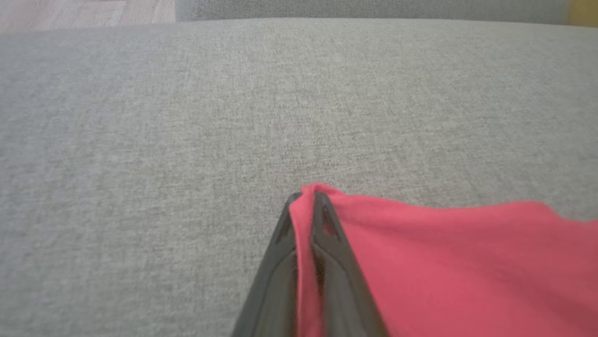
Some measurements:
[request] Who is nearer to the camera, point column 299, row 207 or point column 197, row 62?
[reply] point column 299, row 207
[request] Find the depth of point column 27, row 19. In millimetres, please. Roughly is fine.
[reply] 775 mm
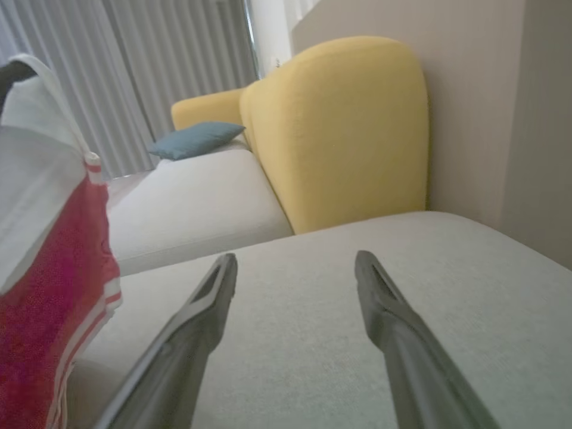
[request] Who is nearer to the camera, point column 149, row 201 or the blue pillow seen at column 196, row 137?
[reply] point column 149, row 201
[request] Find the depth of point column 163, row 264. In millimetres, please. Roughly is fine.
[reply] 657 mm
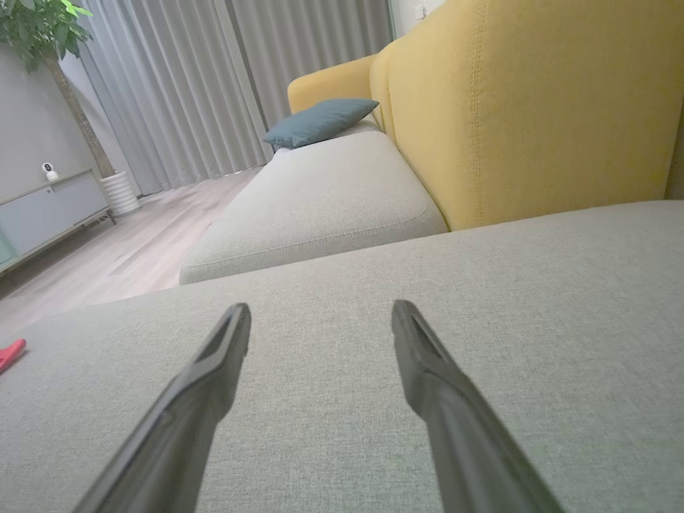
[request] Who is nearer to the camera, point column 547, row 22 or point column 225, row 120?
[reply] point column 547, row 22
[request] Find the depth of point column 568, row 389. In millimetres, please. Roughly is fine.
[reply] 221 mm
